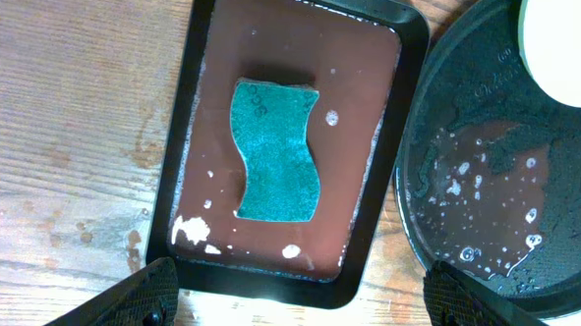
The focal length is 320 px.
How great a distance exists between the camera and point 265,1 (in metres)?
0.274

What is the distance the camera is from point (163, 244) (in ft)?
0.978

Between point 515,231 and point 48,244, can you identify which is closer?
point 48,244

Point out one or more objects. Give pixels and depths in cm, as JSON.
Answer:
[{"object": "wet dark red-brown rectangular tray", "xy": [368, 84], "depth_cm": 29.6}, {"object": "teal sponge", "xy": [275, 147], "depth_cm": 26.9}, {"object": "black tray", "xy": [410, 47], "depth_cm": 28.7}]

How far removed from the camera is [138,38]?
270 mm

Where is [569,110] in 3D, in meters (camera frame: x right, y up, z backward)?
(0.294, 0.055, -0.322)

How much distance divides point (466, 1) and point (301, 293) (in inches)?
12.75

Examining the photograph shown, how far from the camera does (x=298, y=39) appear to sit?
0.282m

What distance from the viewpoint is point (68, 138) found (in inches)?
10.93

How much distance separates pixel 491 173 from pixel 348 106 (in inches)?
6.69

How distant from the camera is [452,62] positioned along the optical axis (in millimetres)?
298

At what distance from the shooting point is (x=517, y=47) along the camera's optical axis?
0.995 feet

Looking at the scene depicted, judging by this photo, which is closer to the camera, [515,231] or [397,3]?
[397,3]

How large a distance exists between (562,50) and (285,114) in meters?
0.281

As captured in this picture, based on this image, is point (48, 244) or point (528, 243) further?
point (528, 243)

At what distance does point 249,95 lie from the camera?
0.846 feet

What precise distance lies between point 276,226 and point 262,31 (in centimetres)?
17.8

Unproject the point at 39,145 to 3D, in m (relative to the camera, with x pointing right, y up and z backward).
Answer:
(-0.212, 0.015, -0.276)
